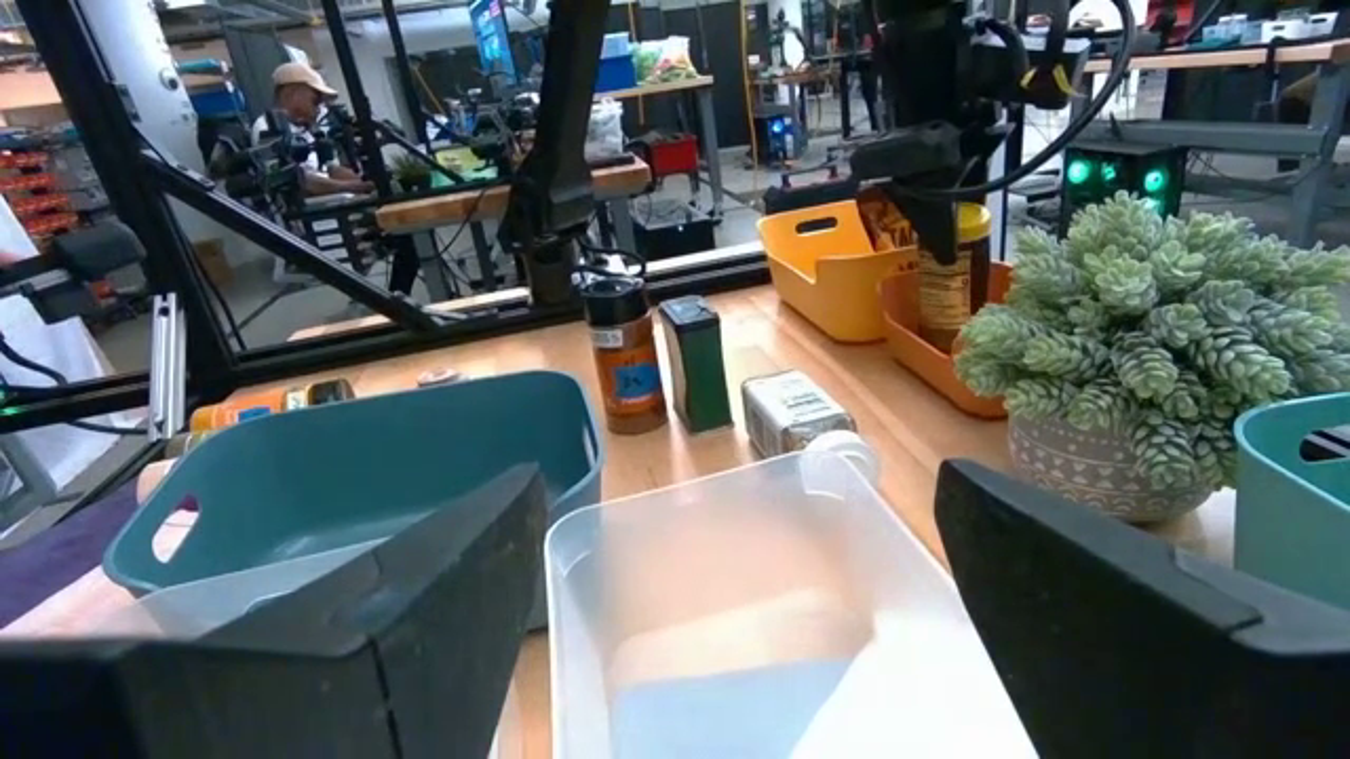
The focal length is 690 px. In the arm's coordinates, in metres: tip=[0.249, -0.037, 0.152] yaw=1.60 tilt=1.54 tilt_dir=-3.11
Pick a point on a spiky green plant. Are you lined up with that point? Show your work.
Spiky green plant: at (1165, 327)
Going straight down, the gripper lands: below the image
Gap right in the image ≈ 0.182 m
Gap up in the image ≈ 0.166 m
Image right, in the arm's axes = (cos(yaw), sin(yaw)) = (cos(1.60), sin(1.60)) = (-0.029, 1.000)
Image up, in the arm's axes = (-sin(yaw), cos(yaw)) = (-1.000, -0.029)
Move = gap right × image right + gap up × image up = 0.182 × (-0.029, 1.000) + 0.166 × (-1.000, -0.029) = (-0.171, 0.177) m
New position = tip + move = (0.249, -0.037) + (-0.171, 0.177) = (0.078, 0.140) m
Length of the move = √((-0.171)² + 0.177²) = 0.246 m
Lined up (within 0.02 m)? 0.246 ≥ 0.02, so no
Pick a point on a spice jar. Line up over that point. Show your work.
Spice jar: at (612, 294)
Going straight down, the gripper lands: below the image
Gap right in the image ≈ -0.059 m
Gap up in the image ≈ 0.350 m
Image right, in the arm's axes = (cos(yaw), sin(yaw)) = (cos(1.60), sin(1.60)) = (-0.029, 1.000)
Image up, in the arm's axes = (-sin(yaw), cos(yaw)) = (-1.000, -0.029)
Move = gap right × image right + gap up × image up = -0.059 × (-0.029, 1.000) + 0.350 × (-1.000, -0.029) = (-0.348, -0.069) m
New position = tip + move = (0.249, -0.037) + (-0.348, -0.069) = (-0.099, -0.106) m
Length of the move = √((-0.348)² + (-0.069)²) = 0.355 m
Lined up to begin with (within 0.02 m)? 0.355 ≥ 0.02, so no
